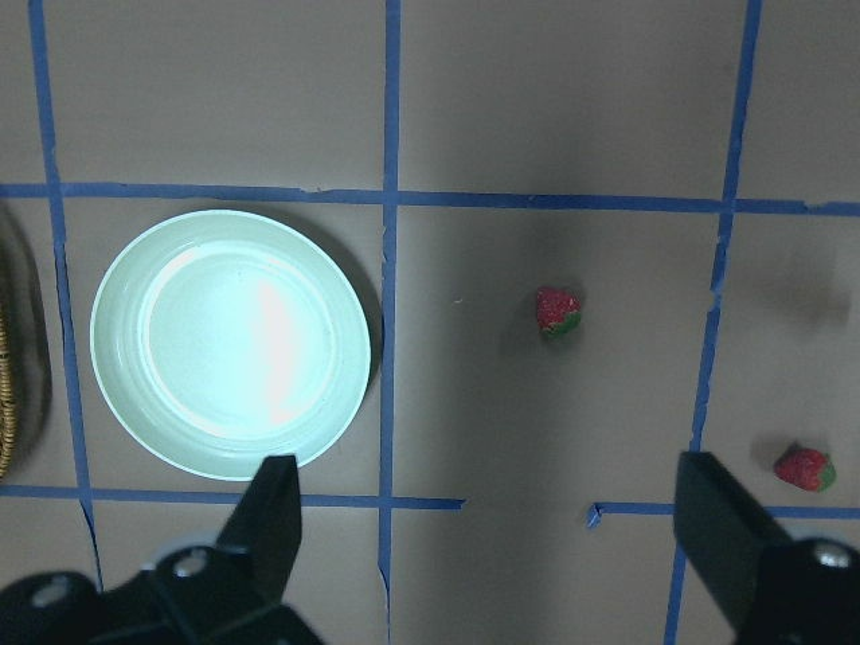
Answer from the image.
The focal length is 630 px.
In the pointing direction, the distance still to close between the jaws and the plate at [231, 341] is thirty centimetres.
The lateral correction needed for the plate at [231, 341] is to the left.
